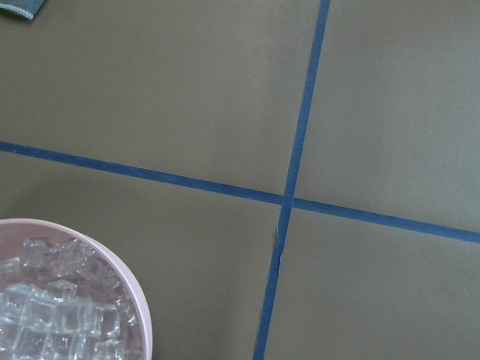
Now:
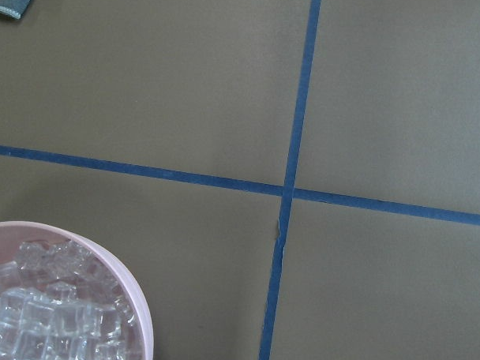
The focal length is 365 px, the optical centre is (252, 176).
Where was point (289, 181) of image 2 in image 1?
[289, 191]
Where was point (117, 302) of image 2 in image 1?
[118, 302]
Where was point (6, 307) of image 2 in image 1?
[8, 303]
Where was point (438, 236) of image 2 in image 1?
[430, 250]
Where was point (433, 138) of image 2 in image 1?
[429, 156]
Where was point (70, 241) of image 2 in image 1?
[75, 239]
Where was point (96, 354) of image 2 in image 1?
[95, 352]
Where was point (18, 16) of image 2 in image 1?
[31, 17]
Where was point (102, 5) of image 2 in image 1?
[114, 11]
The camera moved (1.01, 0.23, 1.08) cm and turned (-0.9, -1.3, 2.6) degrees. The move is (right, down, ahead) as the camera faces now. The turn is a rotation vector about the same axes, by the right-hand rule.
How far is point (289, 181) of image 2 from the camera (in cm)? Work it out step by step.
Match in image 1: (289, 191)
Lens distortion: small
With the camera's turn undone = (289, 191) rotated by (0.9, 1.3, -2.6) degrees = (298, 183)
Disparity in x = 298 − 289 = 9 px, too small to triangulate
Estimated depth ≈ 35.8 cm
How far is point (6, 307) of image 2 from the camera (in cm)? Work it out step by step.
Match in image 1: (8, 303)
Lens distortion: small
With the camera's turn undone = (8, 303) rotated by (0.9, 1.3, -2.6) degrees = (27, 305)
Disparity in x = 27 − 6 = 21 px
Pixels from centre = 27 − 252 = -225 px
Depth = (focal length × move right − pixels from centre × move ahead) / disparity = (365 × 1.01 − (-225) × 1.08) / 21 = (368.65 − (-243)) / 21 = 611.65 / 21 = 29.1 cm
